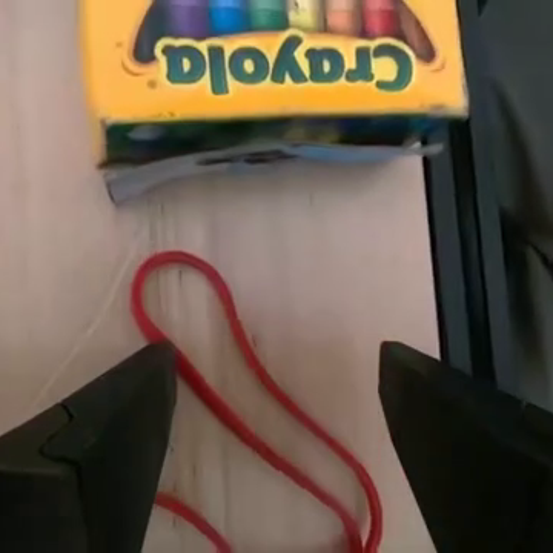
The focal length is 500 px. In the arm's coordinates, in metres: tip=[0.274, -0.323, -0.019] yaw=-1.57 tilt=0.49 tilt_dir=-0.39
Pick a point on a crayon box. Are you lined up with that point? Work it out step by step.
Crayon box: at (238, 83)
Going straight down, the gripper lands at: (280, 368)
Offset right in the image ≈ -0.015 m
Offset up in the image ≈ 0.049 m
Image right, in the arm's axes = (cos(yaw), sin(yaw)) = (cos(-1.57), sin(-1.57)) = (0.001, -1.000)
Image up, in the arm's axes = (-sin(yaw), cos(yaw)) = (1.000, 0.001)
Move = offset right · image right + offset up · image up = -0.015 · (0.001, -1.000) + 0.049 · (1.000, 0.001) = (0.049, 0.015) m
Goal = tip + move = (0.274, -0.323) + (0.049, 0.015) = (0.323, -0.308) m
Length of the move = √(0.049² + 0.015²) = 0.051 m
Lined up (within 0.02 m)? 0.051 ≥ 0.02, so no
